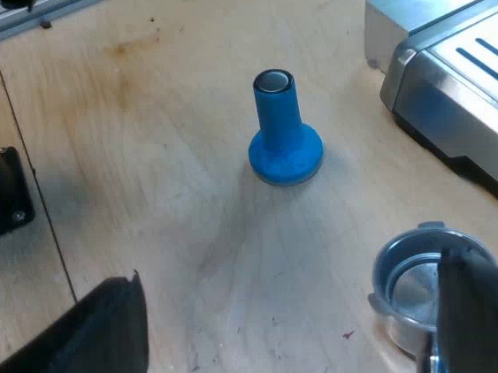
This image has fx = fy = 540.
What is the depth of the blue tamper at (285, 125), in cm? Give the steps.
Real size ≈ 7.4 cm
Opposite edges: (285, 71), (285, 185)
Size in pixels = 185 − 71 = 114 px
Distance from the camera = focal length × real size ÷ size in pixels = 540 × 7.4 ÷ 114 = 35.1 cm
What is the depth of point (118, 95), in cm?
44.2
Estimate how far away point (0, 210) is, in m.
0.36
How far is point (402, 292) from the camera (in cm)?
27.9
